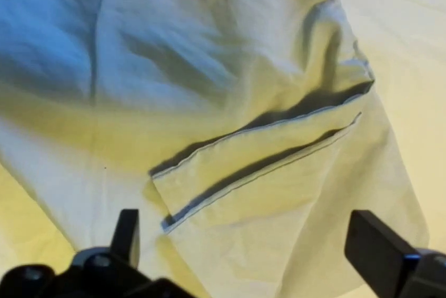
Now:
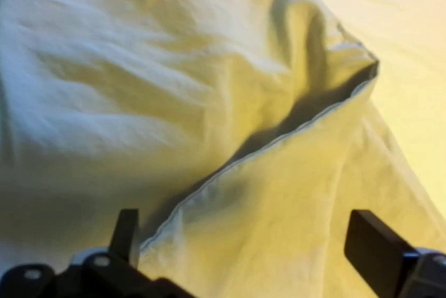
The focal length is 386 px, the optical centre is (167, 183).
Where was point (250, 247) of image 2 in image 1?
[242, 190]
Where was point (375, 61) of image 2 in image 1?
[372, 80]
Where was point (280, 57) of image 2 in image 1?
[299, 61]
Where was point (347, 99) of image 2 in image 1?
[339, 105]
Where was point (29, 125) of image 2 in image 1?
[108, 83]
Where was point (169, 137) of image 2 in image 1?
[200, 105]
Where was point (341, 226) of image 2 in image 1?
[319, 192]
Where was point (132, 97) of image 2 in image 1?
[180, 74]
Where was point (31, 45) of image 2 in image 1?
[118, 28]
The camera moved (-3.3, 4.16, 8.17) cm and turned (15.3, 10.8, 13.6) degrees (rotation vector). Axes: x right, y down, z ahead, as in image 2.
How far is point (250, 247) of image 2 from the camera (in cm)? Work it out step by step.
Match in image 1: (242, 190)
Lens distortion: small
Without the rotation = (242, 190) rotated by (-15.3, -10.8, -13.6) degrees = (182, 284)
Parallax in x = 182 - 250 = -68 px
Pixels from centre = 182 - 167 = 15 px
Depth = (focal length * move right - pixels from centre * move ahead) / parallax = (386 * (-3.3) - 15 * 8.17) / (-68) = (-1273.8 - 122.55) / (-68) = -1396.35 / (-68) = 20.5 cm
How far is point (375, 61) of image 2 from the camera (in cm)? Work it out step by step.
Match in image 1: (372, 80)
Lens distortion: small
Without the rotation = (372, 80) rotated by (-15.3, -10.8, -13.6) degrees = (265, 156)
Parallax in x = 265 - 375 = -110 px
Pixels from centre = 265 - 167 = 98 px
Depth = (focal length * move right - pixels from centre * move ahead) / parallax = (386 * (-3.3) - 98 * 8.17) / (-110) = (-1273.8 - 800.66) / (-110) = -2074.46 / (-110) = 18.9 cm
